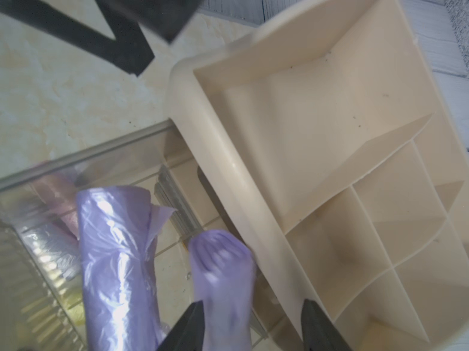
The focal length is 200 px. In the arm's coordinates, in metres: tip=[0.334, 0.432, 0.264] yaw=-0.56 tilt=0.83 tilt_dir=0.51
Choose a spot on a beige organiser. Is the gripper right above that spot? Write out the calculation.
Beige organiser: pixel (313, 125)
Where the gripper would land: (180, 261)
Error right in the image: about 0.049 m
Error up in the image: about 0.105 m
Image right, in the arm's axes = (cos(yaw), sin(yaw)) = (cos(-0.56), sin(-0.56)) = (0.847, -0.531)
Image up, in the arm's axes = (-sin(yaw), cos(yaw)) = (0.531, 0.847)
Move = error right * image right + error up * image up = 0.049 * (0.847, -0.531) + 0.105 * (0.531, 0.847) = (0.097, 0.063) m
New position = tip + move = (0.334, 0.432) + (0.097, 0.063) = (0.431, 0.495) m
Distance to move = sqrt(0.097^2 + 0.063^2) = 0.116 m
Lined up (within 0.02 m)? 0.116 >= 0.02, so no
